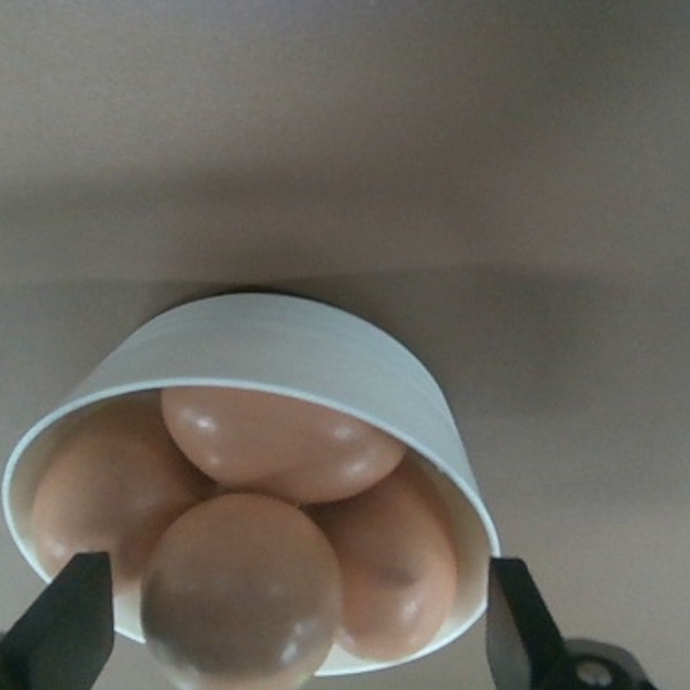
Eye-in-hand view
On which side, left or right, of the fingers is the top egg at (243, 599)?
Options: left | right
left
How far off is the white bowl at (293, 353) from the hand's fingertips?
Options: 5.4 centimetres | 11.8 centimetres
5.4 centimetres
